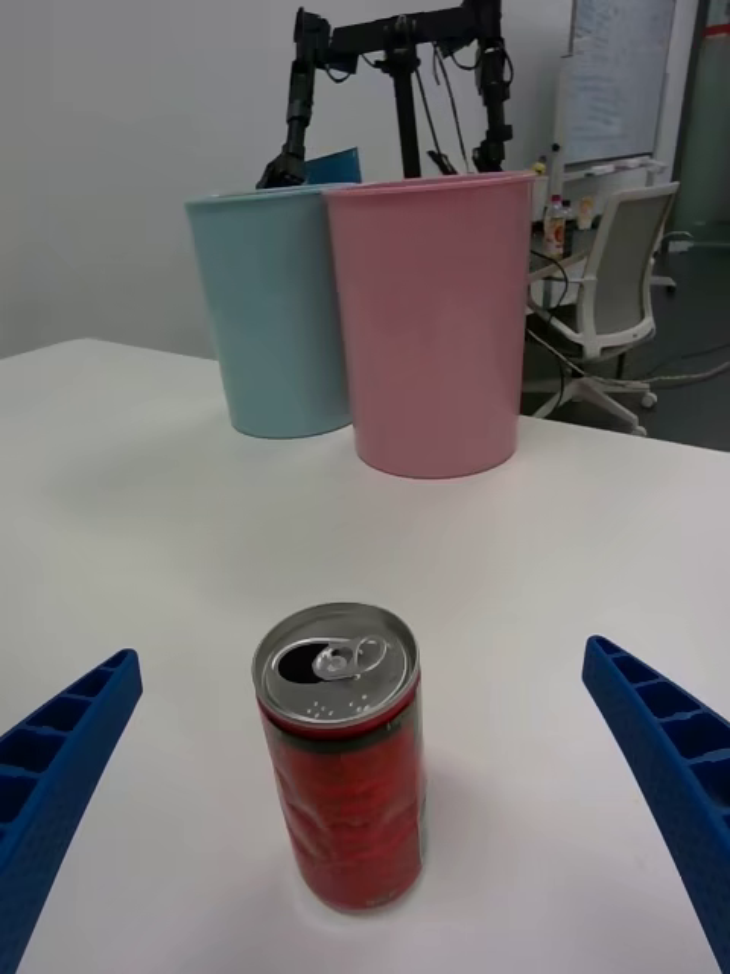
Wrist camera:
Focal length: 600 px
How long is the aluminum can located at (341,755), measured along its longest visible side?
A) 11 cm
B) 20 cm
A)
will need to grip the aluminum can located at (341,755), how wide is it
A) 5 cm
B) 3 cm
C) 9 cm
A)
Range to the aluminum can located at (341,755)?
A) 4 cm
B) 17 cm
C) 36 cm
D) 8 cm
B)
